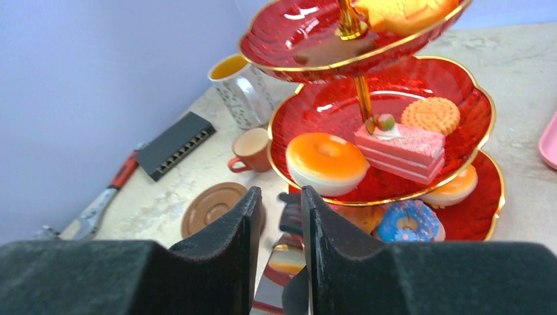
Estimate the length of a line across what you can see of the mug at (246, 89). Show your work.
Physical size ≈ 8.0 cm
Edges: (225, 103), (263, 80)
Apparent size = √((263 - 225)² + (103 - 80)²) = 44 px
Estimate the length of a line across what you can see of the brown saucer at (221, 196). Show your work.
Physical size ≈ 10.1 cm
Edges: (181, 224), (240, 184)
Apparent size = √((240 - 181)² + (224 - 184)²) = 71 px
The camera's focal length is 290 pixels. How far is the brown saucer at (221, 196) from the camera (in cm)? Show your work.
Depth = focal length × physical size / apparent size = 290 × 10.1 / 71 = 41.3 cm
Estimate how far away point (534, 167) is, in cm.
31.9
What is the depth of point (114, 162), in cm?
63.8
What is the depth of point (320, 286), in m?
0.079
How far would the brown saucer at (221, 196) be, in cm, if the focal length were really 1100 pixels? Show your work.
Depth = focal length × physical size / apparent size = 1100 × 10.1 / 71 = 156.5 cm
